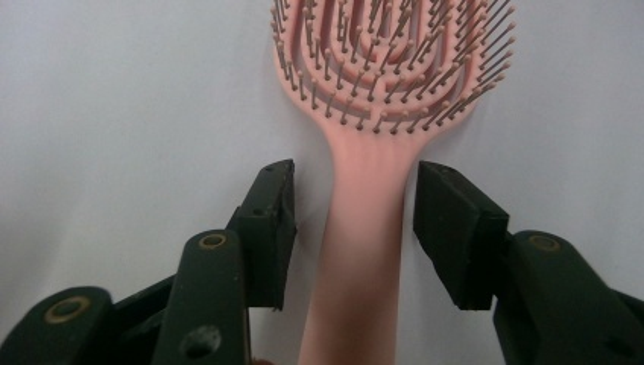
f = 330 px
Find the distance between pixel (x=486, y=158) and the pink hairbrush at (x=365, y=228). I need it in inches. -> 2.4 inches
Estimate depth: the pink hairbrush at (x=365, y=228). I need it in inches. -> 3.2 inches
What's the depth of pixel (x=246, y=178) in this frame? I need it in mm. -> 115 millimeters
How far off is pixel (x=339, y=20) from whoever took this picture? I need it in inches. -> 3.6 inches
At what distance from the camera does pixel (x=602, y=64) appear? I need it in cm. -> 11.7 centimeters
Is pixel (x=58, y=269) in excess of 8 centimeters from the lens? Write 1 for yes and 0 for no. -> 1
